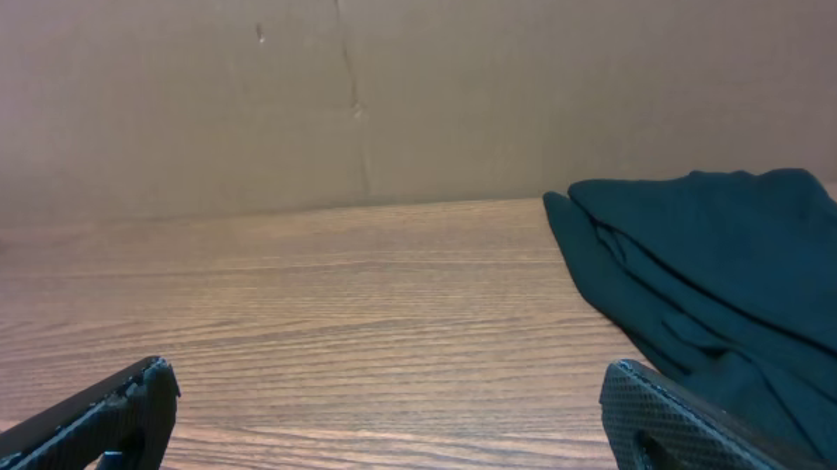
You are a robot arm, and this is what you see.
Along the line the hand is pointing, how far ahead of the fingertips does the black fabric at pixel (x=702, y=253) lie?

29.0 centimetres.

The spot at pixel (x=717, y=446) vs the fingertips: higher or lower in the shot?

Lower.

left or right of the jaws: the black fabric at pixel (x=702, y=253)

Right.

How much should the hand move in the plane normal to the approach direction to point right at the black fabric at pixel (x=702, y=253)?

Right: 28.4 centimetres, then down: 13.1 centimetres.

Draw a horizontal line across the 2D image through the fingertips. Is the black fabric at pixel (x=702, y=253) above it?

Yes.

